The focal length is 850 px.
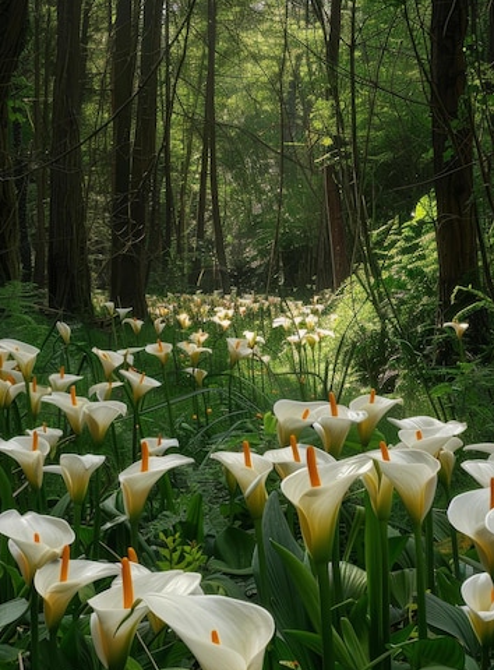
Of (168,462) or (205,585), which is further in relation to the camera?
(205,585)

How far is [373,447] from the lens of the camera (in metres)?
2.35

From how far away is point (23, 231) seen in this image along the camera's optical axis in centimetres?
1233

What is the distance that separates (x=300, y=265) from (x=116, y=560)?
20030mm

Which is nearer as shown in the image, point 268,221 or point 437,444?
point 437,444

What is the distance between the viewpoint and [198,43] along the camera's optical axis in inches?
624

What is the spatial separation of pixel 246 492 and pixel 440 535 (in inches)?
42.6

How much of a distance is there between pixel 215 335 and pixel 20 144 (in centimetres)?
738

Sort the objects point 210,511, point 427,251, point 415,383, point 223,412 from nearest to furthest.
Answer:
point 210,511, point 223,412, point 415,383, point 427,251

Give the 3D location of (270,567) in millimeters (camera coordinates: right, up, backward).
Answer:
(39, -389, -1416)

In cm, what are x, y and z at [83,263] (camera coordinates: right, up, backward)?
(-138, 60, -726)

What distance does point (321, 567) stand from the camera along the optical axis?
0.98 meters

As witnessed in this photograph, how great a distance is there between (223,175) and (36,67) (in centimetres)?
1259

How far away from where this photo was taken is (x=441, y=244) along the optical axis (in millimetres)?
5102

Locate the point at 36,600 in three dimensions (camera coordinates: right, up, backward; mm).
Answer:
(-309, -391, -1243)

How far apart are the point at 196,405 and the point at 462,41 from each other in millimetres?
2842

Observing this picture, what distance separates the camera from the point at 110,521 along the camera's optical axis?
209 centimetres

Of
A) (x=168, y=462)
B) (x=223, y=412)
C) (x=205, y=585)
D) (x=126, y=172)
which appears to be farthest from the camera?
(x=126, y=172)

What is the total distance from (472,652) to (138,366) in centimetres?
417

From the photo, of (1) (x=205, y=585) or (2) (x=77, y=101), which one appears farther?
(2) (x=77, y=101)

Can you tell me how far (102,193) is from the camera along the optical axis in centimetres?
932

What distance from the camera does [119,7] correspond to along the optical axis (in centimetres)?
790

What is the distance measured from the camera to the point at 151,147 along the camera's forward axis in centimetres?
885
